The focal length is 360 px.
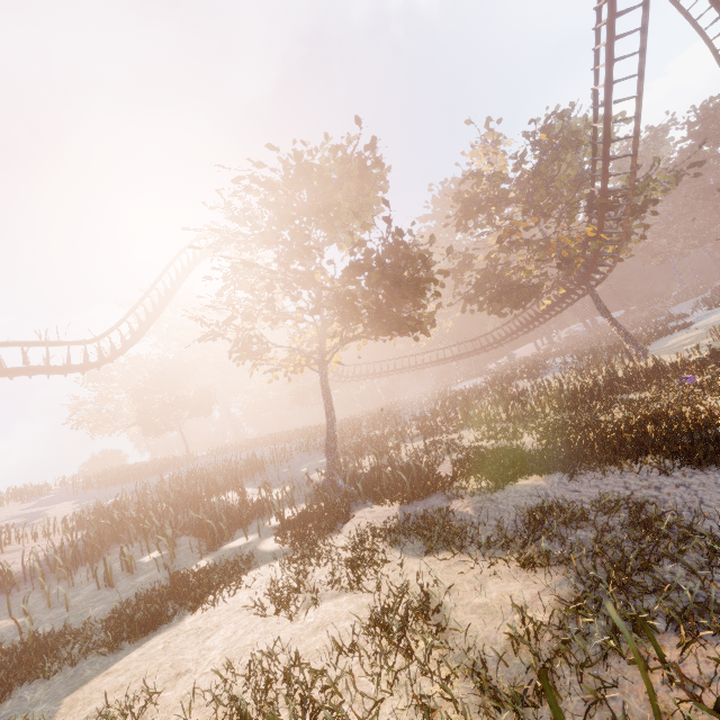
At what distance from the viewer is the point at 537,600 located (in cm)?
520

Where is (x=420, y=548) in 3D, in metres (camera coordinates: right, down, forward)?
(1.32, 4.13, 7.89)

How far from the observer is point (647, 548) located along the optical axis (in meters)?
5.52

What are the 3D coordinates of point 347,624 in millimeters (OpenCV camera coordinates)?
(-218, 4464, 6066)

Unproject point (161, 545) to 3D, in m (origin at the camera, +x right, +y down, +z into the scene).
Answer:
(-7.39, 6.89, 13.40)

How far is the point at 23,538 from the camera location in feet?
55.9

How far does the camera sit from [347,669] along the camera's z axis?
5047mm

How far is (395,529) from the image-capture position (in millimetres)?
9430

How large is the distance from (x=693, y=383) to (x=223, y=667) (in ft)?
60.4

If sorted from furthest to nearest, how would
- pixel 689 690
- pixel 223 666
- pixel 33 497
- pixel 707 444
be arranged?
pixel 33 497, pixel 707 444, pixel 223 666, pixel 689 690

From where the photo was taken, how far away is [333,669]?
5133 mm

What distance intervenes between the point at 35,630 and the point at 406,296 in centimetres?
1374

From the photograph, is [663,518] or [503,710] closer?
[503,710]

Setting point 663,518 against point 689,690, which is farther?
point 663,518

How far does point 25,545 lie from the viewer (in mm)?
17203

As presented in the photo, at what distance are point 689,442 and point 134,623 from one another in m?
13.4

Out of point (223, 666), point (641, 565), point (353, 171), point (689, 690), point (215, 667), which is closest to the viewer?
point (689, 690)

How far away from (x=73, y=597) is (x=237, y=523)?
15.8 feet

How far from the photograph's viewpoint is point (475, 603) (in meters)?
5.57

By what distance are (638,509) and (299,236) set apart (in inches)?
539

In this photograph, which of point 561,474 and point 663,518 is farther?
point 561,474

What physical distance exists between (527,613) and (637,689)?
1564mm

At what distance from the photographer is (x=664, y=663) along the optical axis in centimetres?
348
